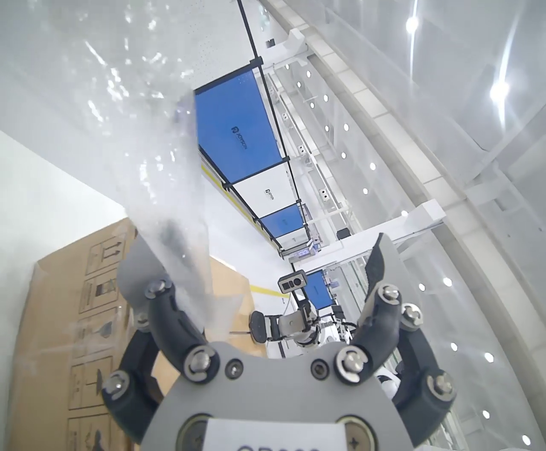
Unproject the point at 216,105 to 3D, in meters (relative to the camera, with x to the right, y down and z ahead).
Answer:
(-0.673, -1.308, 2.181)

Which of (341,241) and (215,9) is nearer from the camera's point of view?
(215,9)

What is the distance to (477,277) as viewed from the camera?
4.781 meters

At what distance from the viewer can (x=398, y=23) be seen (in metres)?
4.201

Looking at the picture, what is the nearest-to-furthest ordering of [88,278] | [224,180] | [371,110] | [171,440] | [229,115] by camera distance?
1. [171,440]
2. [88,278]
3. [229,115]
4. [224,180]
5. [371,110]

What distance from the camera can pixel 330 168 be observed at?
293.96 inches

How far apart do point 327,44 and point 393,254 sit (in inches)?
339.24

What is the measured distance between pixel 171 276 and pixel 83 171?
1.399 m

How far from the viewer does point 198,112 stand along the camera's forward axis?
2182 millimetres

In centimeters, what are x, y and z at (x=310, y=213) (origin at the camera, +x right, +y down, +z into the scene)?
(110.4, -40.6, 696.4)

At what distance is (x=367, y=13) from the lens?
15.252 feet

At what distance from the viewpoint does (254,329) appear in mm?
380

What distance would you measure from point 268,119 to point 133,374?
2.806 m

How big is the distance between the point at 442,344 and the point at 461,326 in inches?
27.22

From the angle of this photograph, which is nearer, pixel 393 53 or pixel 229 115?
pixel 229 115

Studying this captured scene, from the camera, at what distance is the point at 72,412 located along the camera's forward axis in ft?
0.445

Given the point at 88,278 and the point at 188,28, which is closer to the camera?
the point at 88,278

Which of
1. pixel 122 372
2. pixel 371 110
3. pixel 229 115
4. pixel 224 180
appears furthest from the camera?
pixel 371 110

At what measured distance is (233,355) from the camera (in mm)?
62

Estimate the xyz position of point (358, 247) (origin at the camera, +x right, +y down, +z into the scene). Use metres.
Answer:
(2.413, 0.645, 6.141)

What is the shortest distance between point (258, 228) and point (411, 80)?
5131 millimetres

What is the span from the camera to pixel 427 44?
3.983 meters

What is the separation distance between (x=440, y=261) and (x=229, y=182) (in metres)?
5.938
